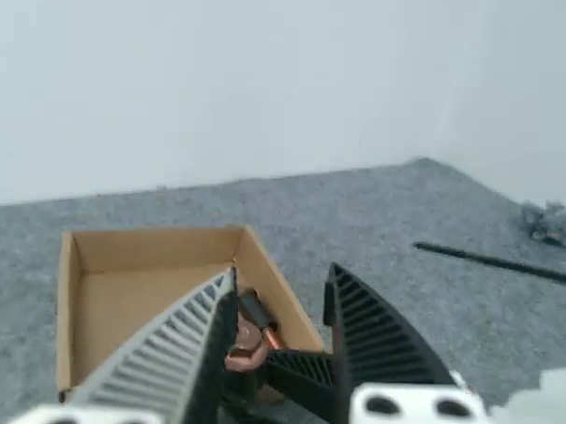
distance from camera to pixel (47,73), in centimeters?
39.4cm.
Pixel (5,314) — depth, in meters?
0.309m.
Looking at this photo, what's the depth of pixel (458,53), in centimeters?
66.5cm.
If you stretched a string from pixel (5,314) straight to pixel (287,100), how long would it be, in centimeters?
38.4cm.
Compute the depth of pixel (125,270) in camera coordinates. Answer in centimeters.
37.5cm.
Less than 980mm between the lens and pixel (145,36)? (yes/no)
Yes.
